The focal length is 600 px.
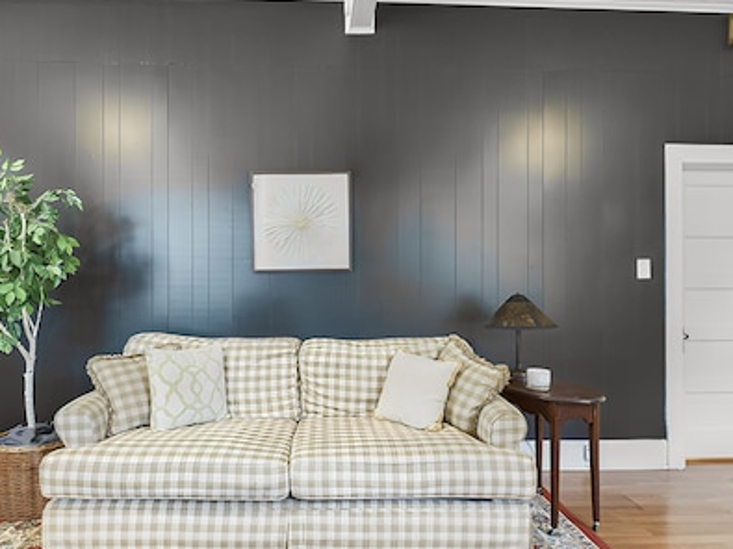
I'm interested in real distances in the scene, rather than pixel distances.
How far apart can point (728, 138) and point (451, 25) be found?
193 centimetres

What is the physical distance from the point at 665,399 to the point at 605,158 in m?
1.59

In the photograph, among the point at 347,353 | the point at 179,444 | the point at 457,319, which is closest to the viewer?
the point at 179,444

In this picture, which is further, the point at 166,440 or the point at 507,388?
the point at 507,388

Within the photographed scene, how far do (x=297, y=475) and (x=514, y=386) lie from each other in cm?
137

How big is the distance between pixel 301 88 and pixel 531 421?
2.55 meters

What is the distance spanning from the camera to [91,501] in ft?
7.54

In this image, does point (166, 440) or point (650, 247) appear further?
point (650, 247)

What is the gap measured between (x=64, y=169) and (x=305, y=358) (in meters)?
1.94

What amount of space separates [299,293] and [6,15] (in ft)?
8.05

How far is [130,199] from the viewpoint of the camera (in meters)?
3.65

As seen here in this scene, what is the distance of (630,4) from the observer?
3.98 meters

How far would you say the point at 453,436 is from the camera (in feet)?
8.46

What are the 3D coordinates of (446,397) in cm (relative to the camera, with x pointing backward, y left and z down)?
(-283, -37, 58)

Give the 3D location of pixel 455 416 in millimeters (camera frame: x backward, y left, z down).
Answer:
(-2813, -410, 668)

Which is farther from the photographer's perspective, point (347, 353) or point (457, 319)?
point (457, 319)

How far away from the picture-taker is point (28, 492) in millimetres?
2864

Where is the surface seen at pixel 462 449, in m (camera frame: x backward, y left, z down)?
(-2.42, -0.38, 0.71)

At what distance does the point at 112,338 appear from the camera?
3609 mm

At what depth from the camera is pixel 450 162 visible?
386 cm

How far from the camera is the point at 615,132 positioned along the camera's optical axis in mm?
3989

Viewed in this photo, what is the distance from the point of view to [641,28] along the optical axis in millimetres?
4027

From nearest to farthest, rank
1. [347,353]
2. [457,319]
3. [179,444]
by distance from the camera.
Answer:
1. [179,444]
2. [347,353]
3. [457,319]
